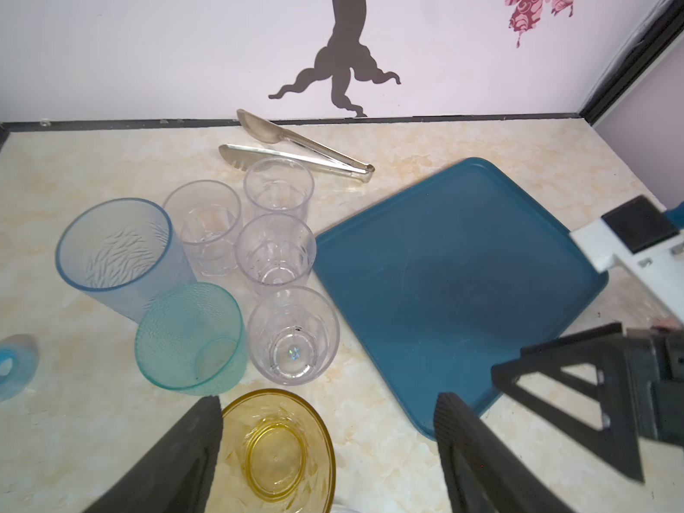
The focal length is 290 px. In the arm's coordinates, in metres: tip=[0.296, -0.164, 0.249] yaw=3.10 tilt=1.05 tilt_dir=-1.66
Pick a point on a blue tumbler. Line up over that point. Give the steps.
Blue tumbler: at (117, 251)
Going straight down, the gripper lands at: (303, 440)
Gap right in the picture ~ -0.185 m
Gap up in the picture ~ 0.140 m
Picture right, in the arm's axes = (cos(yaw), sin(yaw)) = (cos(3.10), sin(3.10)) = (-0.999, 0.042)
Picture up, in the arm's axes = (-sin(yaw), cos(yaw)) = (-0.042, -0.999)
Move = gap right * picture right + gap up * picture up = -0.185 * (-0.999, 0.042) + 0.140 * (-0.042, -0.999) = (0.179, -0.148) m
Target = tip + move = (0.296, -0.164) + (0.179, -0.148) = (0.475, -0.312) m
Distance to move = sqrt(0.179**2 + (-0.148)**2) = 0.232 m
Lined up already (within 0.02 m)? 0.232 >= 0.02, so no
